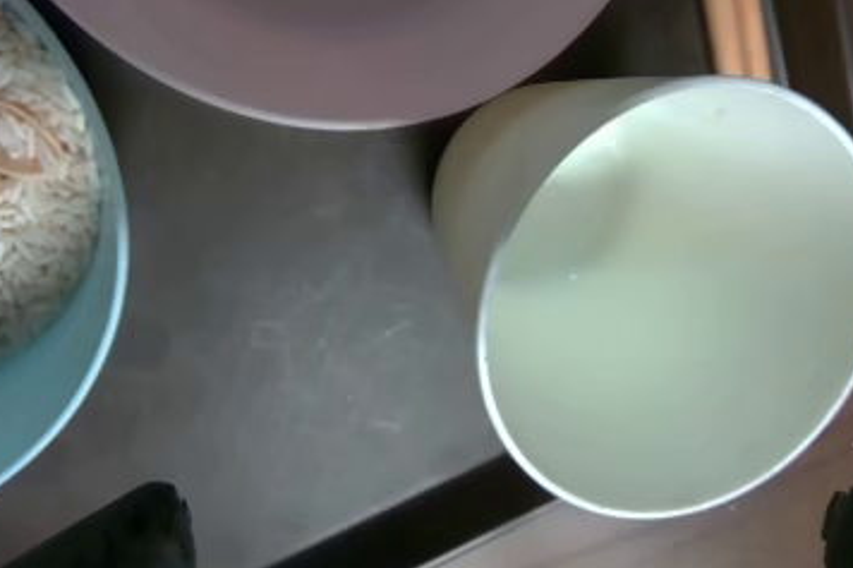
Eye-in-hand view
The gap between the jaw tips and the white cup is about 4 in.
